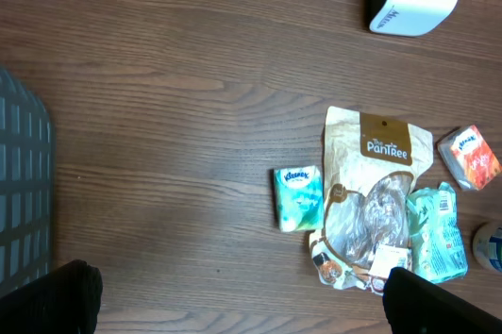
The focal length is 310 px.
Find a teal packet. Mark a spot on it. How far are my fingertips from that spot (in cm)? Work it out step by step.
Where the fingertips would meet: pixel (236, 279), depth ≈ 9.5 cm
Teal packet: pixel (440, 264), depth ≈ 38.6 cm
Ahead = object depth − fingertip depth = 38.6 − 9.5 = 29.1 cm
Right of the fingertips ≈ 25.6 cm
Down from the fingertips ≈ 8.6 cm
Total distance = √(ahead² + right² + down²) = √(29.1² + 25.6² + 8.6²) = 39.7 cm
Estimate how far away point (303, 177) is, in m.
0.358
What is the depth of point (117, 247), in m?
0.359
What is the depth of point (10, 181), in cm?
22.4
